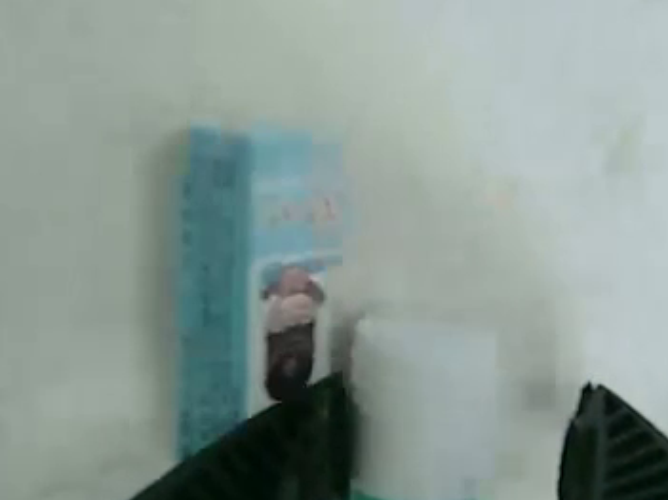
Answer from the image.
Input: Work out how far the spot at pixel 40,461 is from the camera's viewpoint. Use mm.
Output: 157 mm
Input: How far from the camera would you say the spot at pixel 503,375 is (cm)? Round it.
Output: 15 cm
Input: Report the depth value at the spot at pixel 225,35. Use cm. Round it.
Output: 14 cm
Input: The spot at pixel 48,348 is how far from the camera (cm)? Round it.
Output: 15 cm
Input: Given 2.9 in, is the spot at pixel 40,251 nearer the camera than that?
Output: nope
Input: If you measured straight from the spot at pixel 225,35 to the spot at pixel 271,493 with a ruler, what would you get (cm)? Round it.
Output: 7 cm
